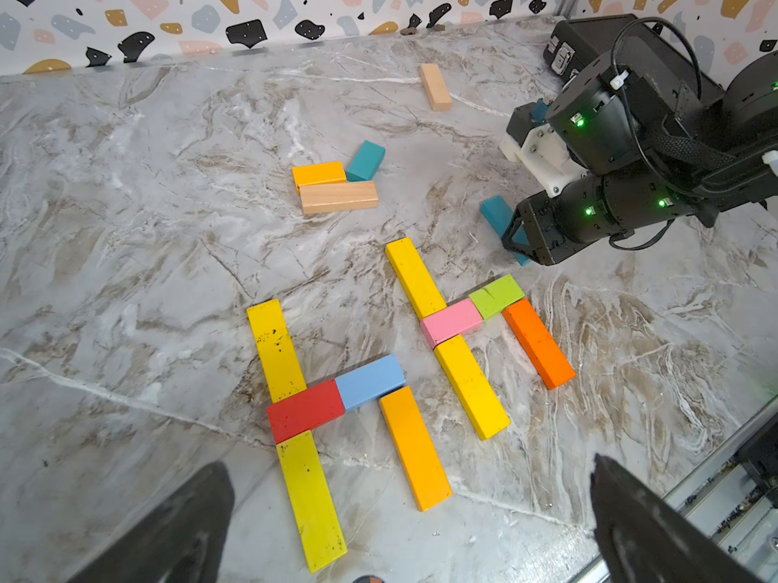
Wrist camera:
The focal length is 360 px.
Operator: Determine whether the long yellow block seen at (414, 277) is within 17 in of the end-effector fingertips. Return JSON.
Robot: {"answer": true}
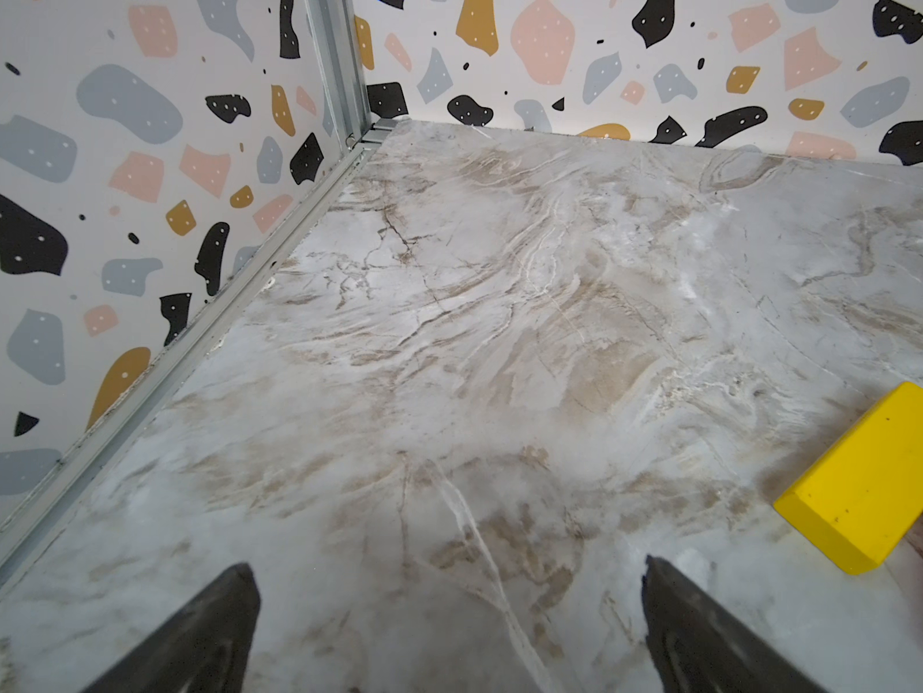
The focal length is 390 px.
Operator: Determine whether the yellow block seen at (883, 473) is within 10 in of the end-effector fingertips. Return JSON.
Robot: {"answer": true}
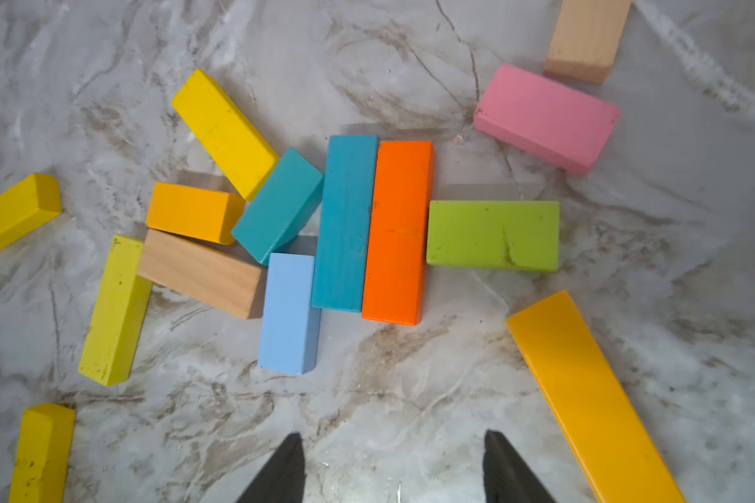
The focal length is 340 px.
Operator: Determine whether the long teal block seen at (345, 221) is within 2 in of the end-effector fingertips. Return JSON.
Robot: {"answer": false}
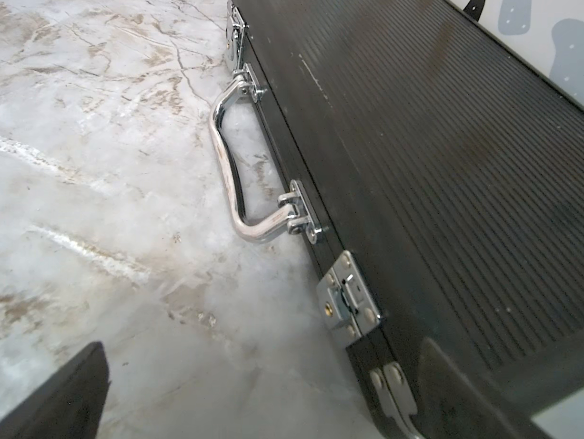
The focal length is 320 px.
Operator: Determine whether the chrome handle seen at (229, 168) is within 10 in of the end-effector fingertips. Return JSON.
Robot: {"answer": true}
